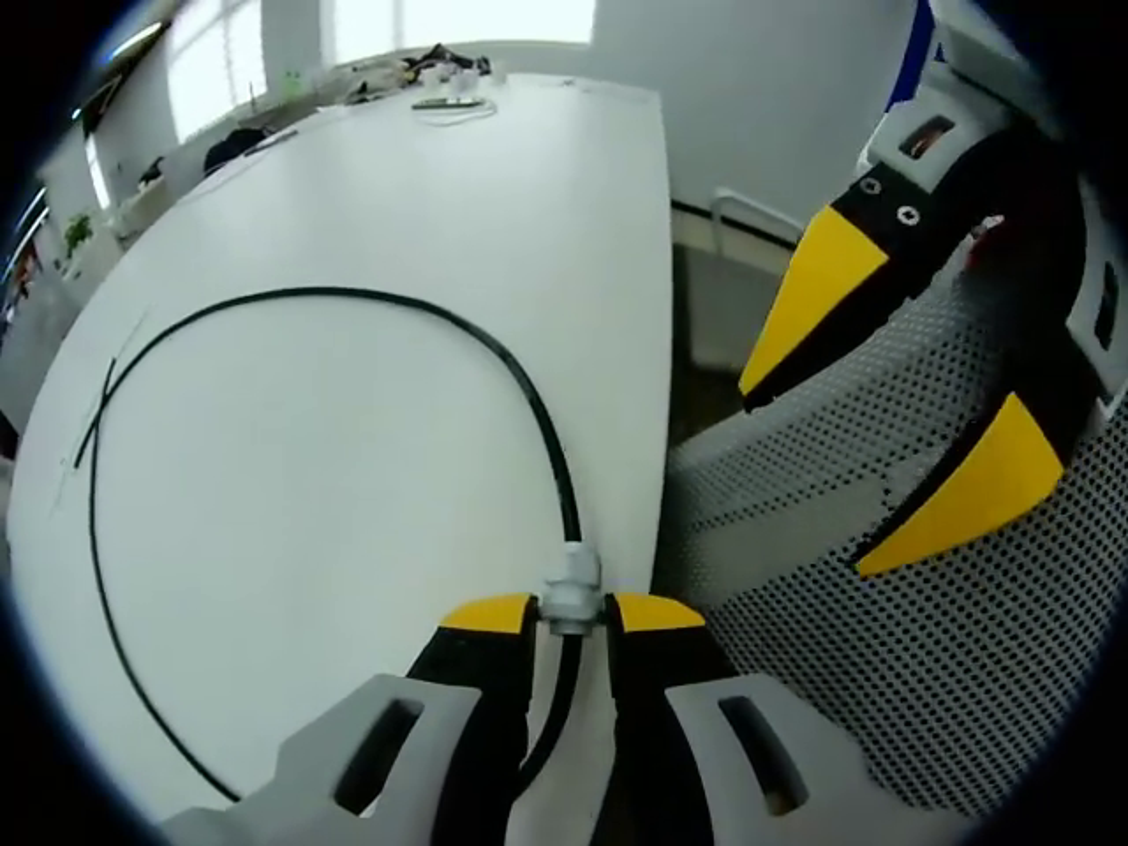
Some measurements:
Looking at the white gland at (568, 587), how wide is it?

0.019 metres

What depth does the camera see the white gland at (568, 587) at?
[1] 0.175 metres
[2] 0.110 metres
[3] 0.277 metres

[2]

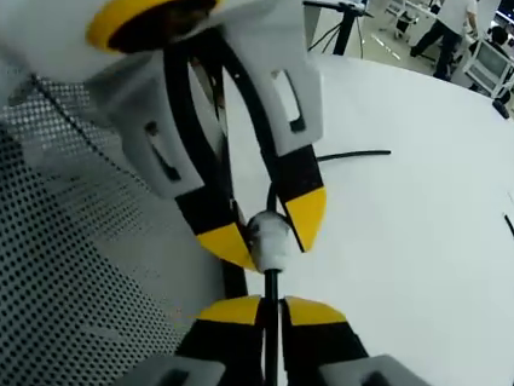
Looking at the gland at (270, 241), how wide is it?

0.020 metres

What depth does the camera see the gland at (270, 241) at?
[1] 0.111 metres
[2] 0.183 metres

[1]

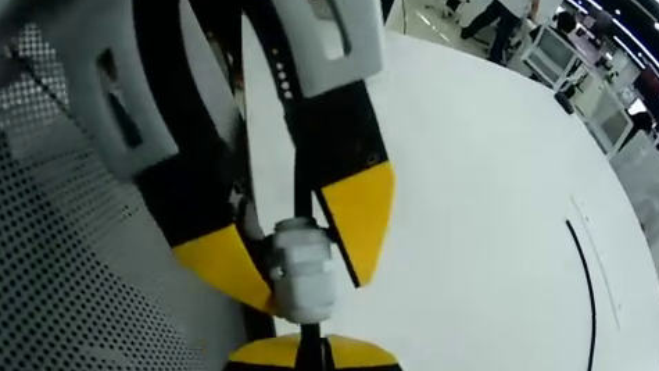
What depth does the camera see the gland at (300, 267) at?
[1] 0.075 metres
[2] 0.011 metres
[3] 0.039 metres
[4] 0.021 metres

[1]

